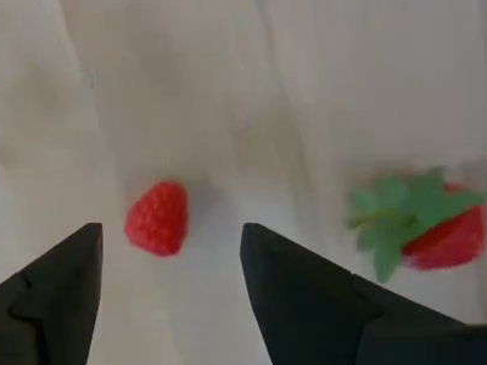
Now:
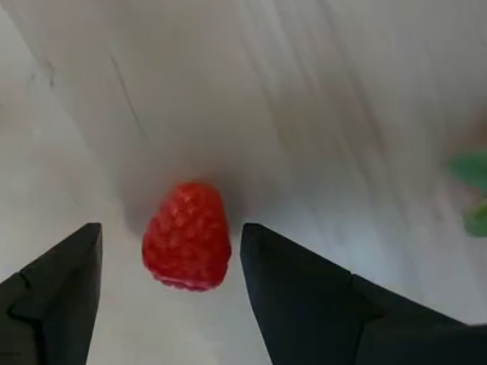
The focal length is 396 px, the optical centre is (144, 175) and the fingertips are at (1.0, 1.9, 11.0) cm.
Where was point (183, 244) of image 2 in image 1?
[154, 222]
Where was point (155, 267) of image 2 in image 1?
[132, 237]
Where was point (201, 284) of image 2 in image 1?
[167, 250]
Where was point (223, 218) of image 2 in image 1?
[185, 206]
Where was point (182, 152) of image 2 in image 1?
[168, 154]
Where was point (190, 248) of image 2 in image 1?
[158, 226]
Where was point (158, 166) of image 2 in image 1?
[151, 162]
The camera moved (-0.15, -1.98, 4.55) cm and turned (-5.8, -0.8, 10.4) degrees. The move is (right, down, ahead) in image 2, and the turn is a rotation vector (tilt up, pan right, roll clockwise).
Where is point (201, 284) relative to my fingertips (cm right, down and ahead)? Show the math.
Same point in image 1: (167, 250)
Lens distortion: small
Corrected for the turn = (167, 250) rotated by (5.8, 0.8, -10.4) degrees = (182, 204)
Parallax in y = 204 − 284 = -80 px
Pixels from centre = 204 − 175 = 29 px
Depth = (focal length × move down − pixels from centre × move ahead) ÷ parallax = (396 × (-1.98) − 29 × 4.55) ÷ (-80) = (-784.08 − 131.95) ÷ (-80) = -916.03 ÷ (-80) = 11.5 cm
Right of the camera = (x − centre x) × depth ÷ focal length = (201 − 144) × 11.5 ÷ 396 = 1.7 cm
Down from the camera = (y − centre y) × depth ÷ focal length = (284 − 175) × 11.5 ÷ 396 = 3.2 cm
From the fingertips = (right, down, depth) − fingertips = (1.7, 3.2, 11.5) − (1.0, 1.9, 11.0) = (0.7, 1.3, 0.5) cm
Between the fingers? maybe
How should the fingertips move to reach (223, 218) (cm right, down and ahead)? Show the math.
Same point in image 1: (185, 206)
Lens distortion: small
Corrected for the turn = (185, 206) rotated by (5.8, 0.8, -10.4) degrees = (192, 158)
Parallax in y = 158 − 218 = -60 px
Pixels from centre = 158 − 175 = -17 px
Depth = (focal length × move down − pixels from centre × move ahead) ÷ parallax = (396 × (-1.98) − (-17) × 4.55) ÷ (-60) = (-784.08 − (-77.35)) ÷ (-60) = -706.73 ÷ (-60) = 11.8 cm
Right of the camera = (x − centre x) × depth ÷ focal length = (223 − 144) × 11.8 ÷ 396 = 2.4 cm
Down from the camera = (y − centre y) × depth ÷ focal length = (218 − 175) × 11.8 ÷ 396 = 1.3 cm
From the fingertips = (right, down, depth) − fingertips = (2.4, 1.3, 11.8) − (1.0, 1.9, 11.0) = (1.4, -0.6, 0.8) cm
Between the fingers? maybe
